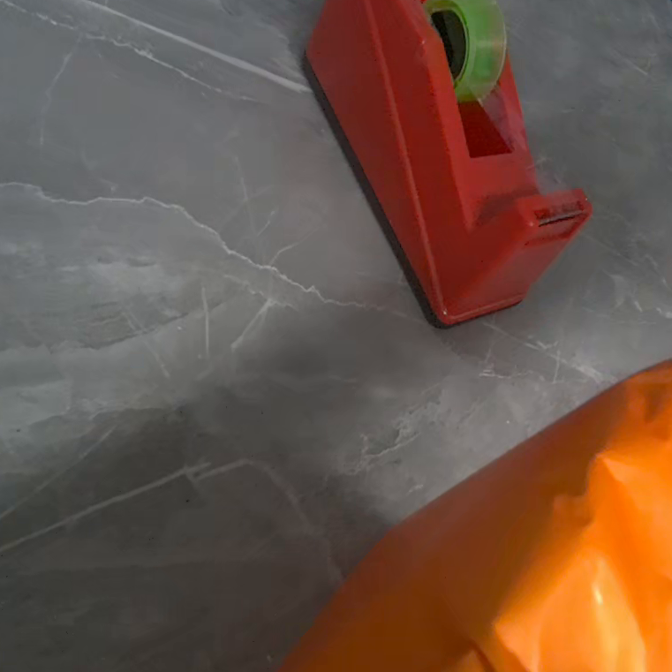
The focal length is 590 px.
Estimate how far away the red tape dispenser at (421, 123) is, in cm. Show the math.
True size ≈ 7.8 cm
Edges: (350, 157), (513, 80)
Size in the image = √((513 − 350)² + (157 − 80)²) = 180 px
Distance = focal length × true size ÷ size in the image = 590 × 7.8 ÷ 180 = 25.6 cm
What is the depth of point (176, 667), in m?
0.179
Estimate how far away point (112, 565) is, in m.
0.181
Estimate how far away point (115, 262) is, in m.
0.213
